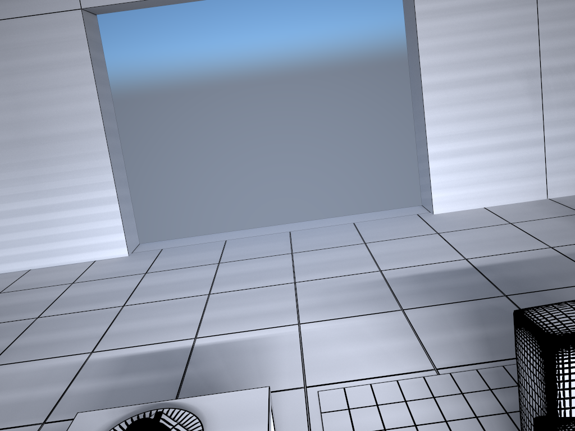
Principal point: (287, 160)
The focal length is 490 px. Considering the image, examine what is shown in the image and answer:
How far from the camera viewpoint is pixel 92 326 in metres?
3.19

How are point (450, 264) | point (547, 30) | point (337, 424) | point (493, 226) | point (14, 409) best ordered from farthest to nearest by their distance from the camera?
point (547, 30), point (493, 226), point (450, 264), point (14, 409), point (337, 424)

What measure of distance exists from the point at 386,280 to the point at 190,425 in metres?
2.05

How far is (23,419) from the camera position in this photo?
2308 millimetres

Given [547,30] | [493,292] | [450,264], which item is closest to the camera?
[493,292]

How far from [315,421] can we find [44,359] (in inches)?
68.0

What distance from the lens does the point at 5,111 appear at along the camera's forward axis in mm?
4337

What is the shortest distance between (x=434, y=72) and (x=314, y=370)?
2920mm

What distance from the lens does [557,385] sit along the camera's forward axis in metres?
1.44

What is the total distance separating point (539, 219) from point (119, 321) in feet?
10.9

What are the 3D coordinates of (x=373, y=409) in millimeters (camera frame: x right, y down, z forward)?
(355, 1032, 2052)

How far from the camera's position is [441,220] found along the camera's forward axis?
14.4 feet

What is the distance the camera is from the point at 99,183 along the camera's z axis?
445 cm

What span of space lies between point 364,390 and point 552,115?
3377 millimetres

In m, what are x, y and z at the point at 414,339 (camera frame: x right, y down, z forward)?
(0.65, 0.92, 2.54)

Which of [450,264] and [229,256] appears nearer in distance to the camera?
[450,264]

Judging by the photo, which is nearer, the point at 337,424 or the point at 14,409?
the point at 337,424

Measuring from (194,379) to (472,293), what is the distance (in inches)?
65.5

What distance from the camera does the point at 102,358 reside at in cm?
277

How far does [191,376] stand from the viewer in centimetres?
247

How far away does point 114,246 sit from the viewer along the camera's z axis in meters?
4.54

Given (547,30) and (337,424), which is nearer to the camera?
(337,424)

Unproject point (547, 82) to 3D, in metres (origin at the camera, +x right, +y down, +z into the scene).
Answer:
(2.32, -0.69, 4.41)
